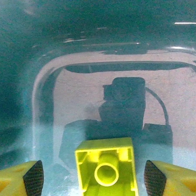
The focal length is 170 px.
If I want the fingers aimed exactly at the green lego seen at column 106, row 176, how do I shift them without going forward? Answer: 0.7 centimetres right, 1.1 centimetres down
